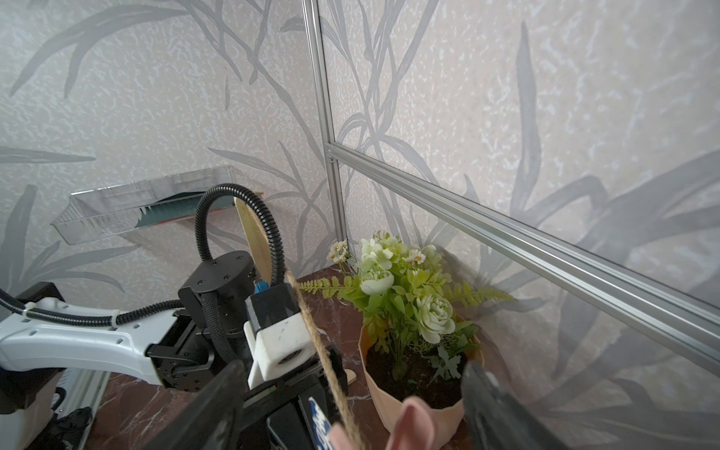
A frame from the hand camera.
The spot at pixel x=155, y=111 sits 60 centimetres from the camera.
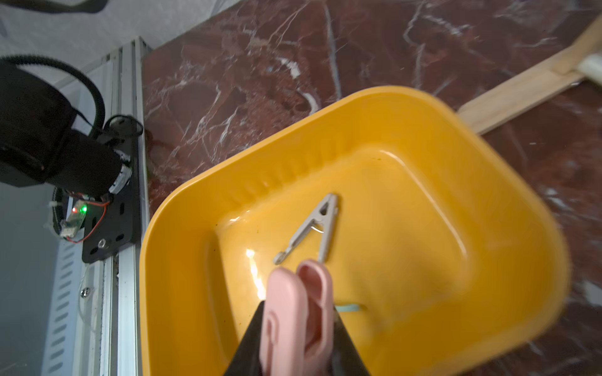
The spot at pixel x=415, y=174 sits 19 centimetres from the camera.
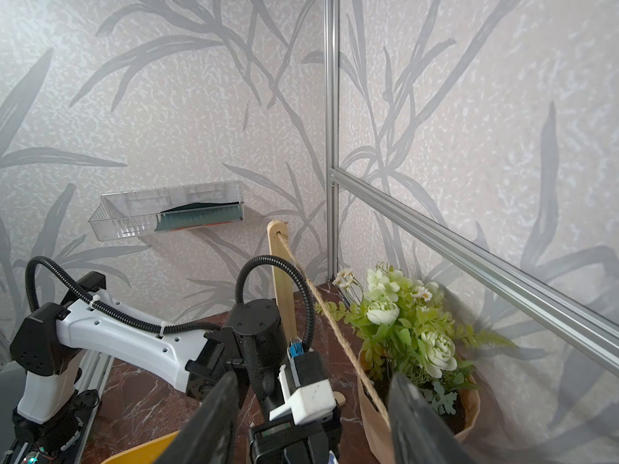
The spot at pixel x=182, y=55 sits 63 centimetres from the camera.
